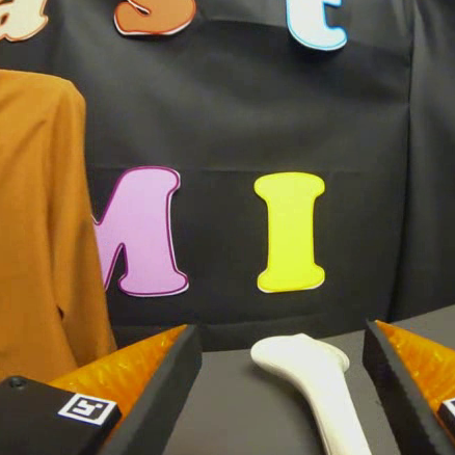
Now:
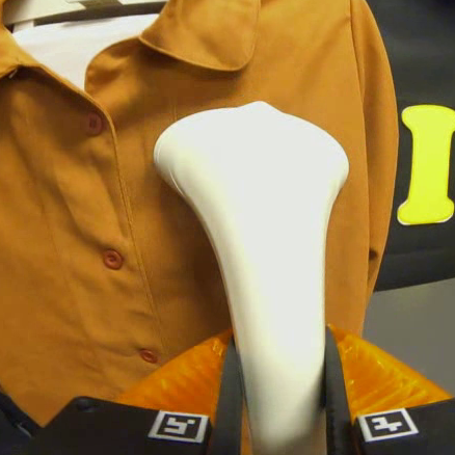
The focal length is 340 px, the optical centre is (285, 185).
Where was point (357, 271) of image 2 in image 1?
[48, 321]
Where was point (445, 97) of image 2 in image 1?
[307, 162]
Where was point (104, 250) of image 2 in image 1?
out of view
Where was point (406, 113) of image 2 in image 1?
[258, 184]
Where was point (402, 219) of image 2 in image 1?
[263, 288]
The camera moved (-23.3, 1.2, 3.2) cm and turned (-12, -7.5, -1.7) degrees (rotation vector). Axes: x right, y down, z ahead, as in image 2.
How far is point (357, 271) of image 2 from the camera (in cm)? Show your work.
Same point in image 1: (48, 321)
Lens distortion: too large to triangulate
Depth ≈ 23.2 cm
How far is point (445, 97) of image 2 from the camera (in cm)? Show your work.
Same point in image 1: (307, 162)
Lens distortion: too large to triangulate
Depth ≈ 73.2 cm
